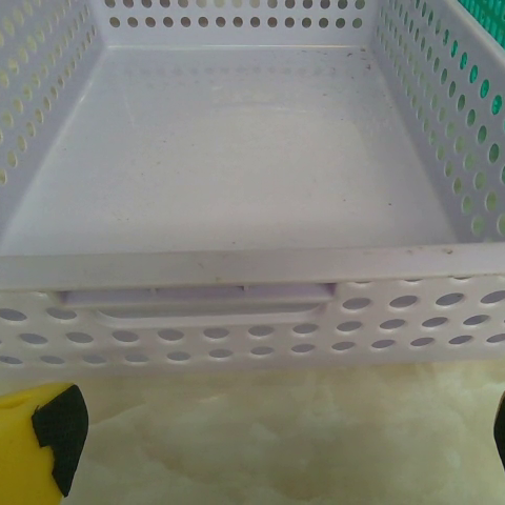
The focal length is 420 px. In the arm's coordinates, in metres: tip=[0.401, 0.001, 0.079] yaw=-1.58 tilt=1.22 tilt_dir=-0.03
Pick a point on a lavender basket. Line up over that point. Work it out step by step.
Lavender basket: at (271, 263)
Where the gripper would land: (280, 486)
Offset right in the image: about -0.005 m
Offset up in the image: about 0.028 m
Image right, in the arm's axes = (cos(yaw), sin(yaw)) = (cos(-1.58), sin(-1.58)) = (-0.009, -1.000)
Image up, in the arm's axes = (-sin(yaw), cos(yaw)) = (1.000, -0.009)
Move = offset right * image right + offset up * image up = -0.005 * (-0.009, -1.000) + 0.028 * (1.000, -0.009) = (0.028, 0.005) m
Target = tip + move = (0.401, 0.001) + (0.028, 0.005) = (0.429, 0.006) m
Distance to move = sqrt(0.028^2 + 0.005^2) = 0.028 m
Lined up already (within 0.02 m)? 0.028 >= 0.02, so no
